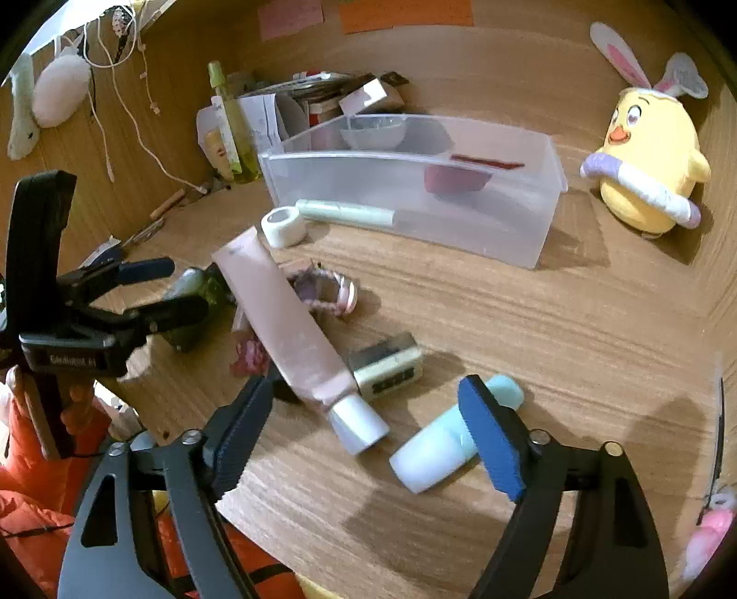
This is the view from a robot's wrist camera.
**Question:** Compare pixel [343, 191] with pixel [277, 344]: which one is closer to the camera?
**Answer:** Pixel [277, 344]

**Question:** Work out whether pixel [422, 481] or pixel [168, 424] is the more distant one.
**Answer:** Pixel [168, 424]

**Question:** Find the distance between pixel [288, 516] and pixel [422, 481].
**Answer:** 0.065 m

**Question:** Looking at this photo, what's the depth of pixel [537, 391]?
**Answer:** 0.129 m

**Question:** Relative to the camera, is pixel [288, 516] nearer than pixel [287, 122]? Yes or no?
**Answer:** Yes

